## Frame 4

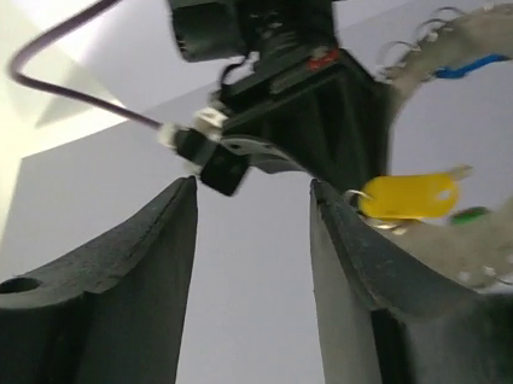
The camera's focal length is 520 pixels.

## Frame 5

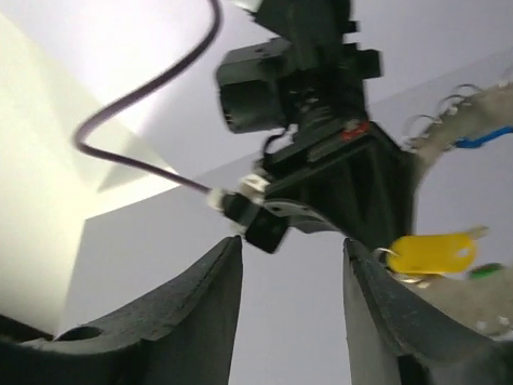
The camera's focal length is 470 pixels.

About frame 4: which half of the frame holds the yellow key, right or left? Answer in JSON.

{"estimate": "right"}

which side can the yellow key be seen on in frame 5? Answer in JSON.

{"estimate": "right"}

